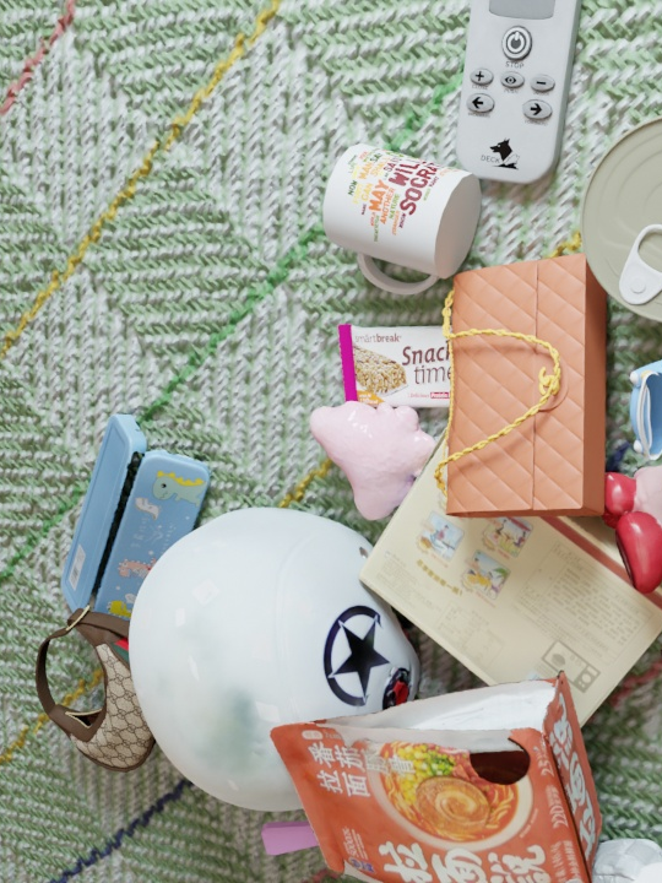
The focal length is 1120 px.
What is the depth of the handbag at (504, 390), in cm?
77.4
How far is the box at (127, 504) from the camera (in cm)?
102.0
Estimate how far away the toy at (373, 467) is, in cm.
87.6
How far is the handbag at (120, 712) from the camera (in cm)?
104.8
